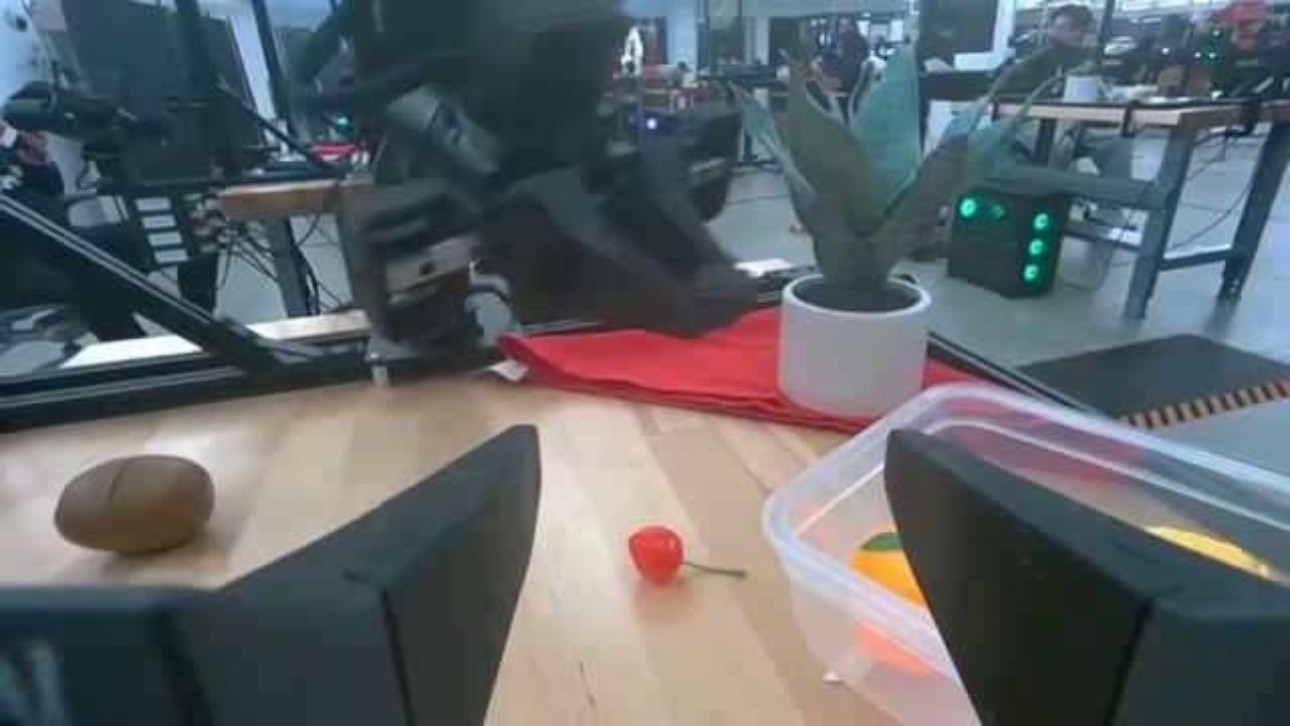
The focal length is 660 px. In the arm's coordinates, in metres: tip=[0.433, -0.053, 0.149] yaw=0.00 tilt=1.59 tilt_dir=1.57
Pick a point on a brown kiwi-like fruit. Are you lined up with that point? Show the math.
Brown kiwi-like fruit: at (136, 503)
Spot straight below the gripper: below the picture
Error right in the picture ≈ -0.273 m
Error up in the picture ≈ 0.187 m
Picture right, in the arm's axes = (cos(yaw), sin(yaw)) = (cos(0.00), sin(0.00)) = (1.000, 0.000)
Picture up, in the arm's axes = (-sin(yaw), cos(yaw)) = (0.000, 1.000)
Move = error right × picture right + error up × picture up = -0.273 × (1.000, 0.000) + 0.187 × (0.000, 1.000) = (-0.273, 0.187) m
New position = tip + move = (0.433, -0.053) + (-0.273, 0.187) = (0.160, 0.134) m
Distance to move = √((-0.273)² + 0.187²) = 0.331 m
Lined up (within 0.02 m)? 0.331 ≥ 0.02, so no
